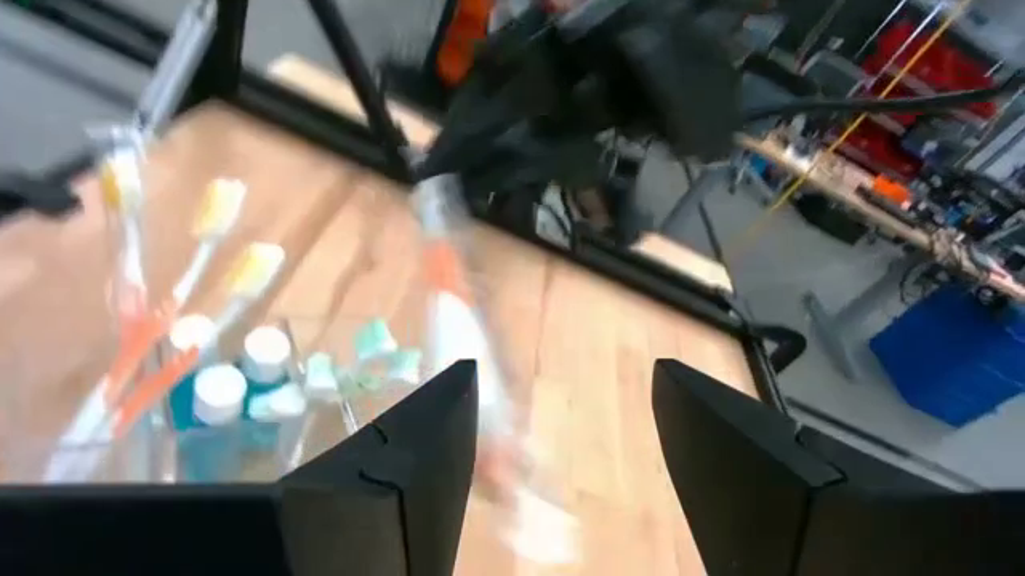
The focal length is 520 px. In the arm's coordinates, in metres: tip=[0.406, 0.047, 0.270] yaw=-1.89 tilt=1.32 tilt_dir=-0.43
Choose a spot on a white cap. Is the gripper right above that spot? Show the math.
White cap: pixel (218, 399)
Where the gripper would land: below the picture
Gap right in the picture ~ -0.098 m
Gap up in the picture ~ 0.092 m
Picture right, in the arm's axes = (cos(yaw), sin(yaw)) = (cos(-1.89), sin(-1.89)) = (-0.314, -0.949)
Picture up, in the arm's axes = (-sin(yaw), cos(yaw)) = (0.949, -0.314)
Move = gap right * picture right + gap up * picture up = -0.098 * (-0.314, -0.949) + 0.092 * (0.949, -0.314) = (0.118, 0.064) m
Target = tip + move = (0.406, 0.047) + (0.118, 0.064) = (0.524, 0.111) m
Length of the move = sqrt(0.118**2 + 0.064**2) = 0.134 m
Lined up (within 0.02 m)? 0.134 >= 0.02, so no
